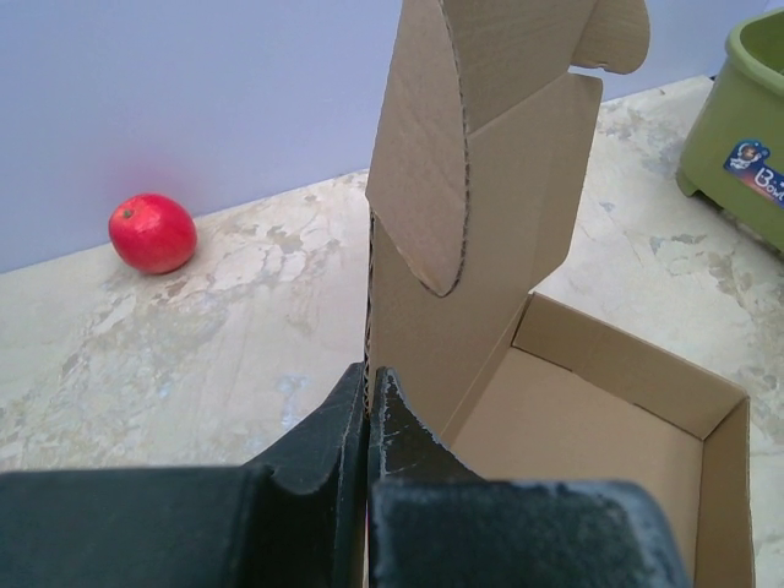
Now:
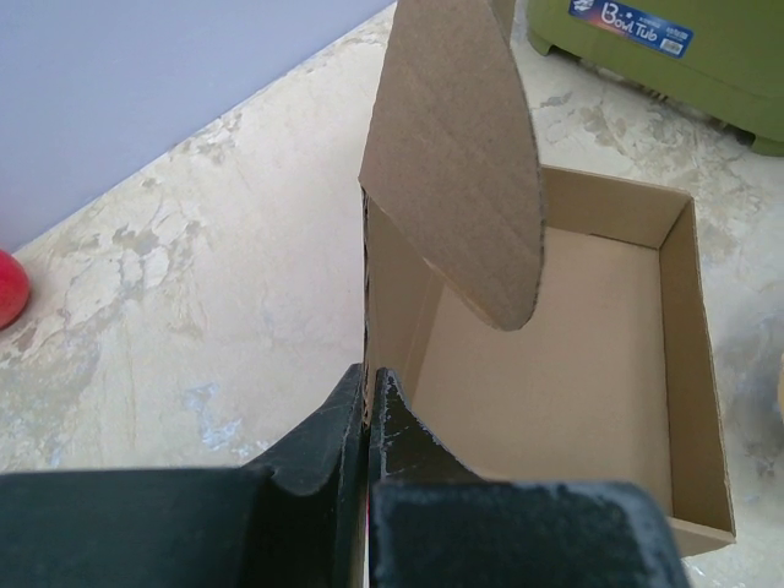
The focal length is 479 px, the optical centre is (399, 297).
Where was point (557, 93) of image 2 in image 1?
[691, 233]
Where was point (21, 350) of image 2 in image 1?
[169, 295]
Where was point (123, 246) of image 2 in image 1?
[273, 241]
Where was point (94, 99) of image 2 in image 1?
[299, 123]
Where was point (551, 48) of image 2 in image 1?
[696, 192]
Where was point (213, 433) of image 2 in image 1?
[292, 419]
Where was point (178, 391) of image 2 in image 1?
[276, 373]
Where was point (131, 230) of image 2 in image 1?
[284, 231]
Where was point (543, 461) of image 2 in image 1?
hidden
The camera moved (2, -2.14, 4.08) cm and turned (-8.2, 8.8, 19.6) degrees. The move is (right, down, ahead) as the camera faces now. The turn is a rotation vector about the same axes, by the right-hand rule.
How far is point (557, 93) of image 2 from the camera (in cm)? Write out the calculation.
In image 1: (691, 233)
Lens distortion: small
Corrected for the turn = (691, 233) rotated by (8.2, -8.8, -19.6) degrees = (562, 89)
Parallax in x = 562 - 557 = 5 px, too small to triangulate
Depth ≈ 52.0 cm
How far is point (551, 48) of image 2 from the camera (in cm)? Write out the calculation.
In image 1: (696, 192)
Lens distortion: small
Corrected for the turn = (696, 192) rotated by (8.2, -8.8, -19.6) degrees = (555, 48)
Parallax in x = 555 - 551 = 4 px, too small to triangulate
Depth ≈ 55.3 cm
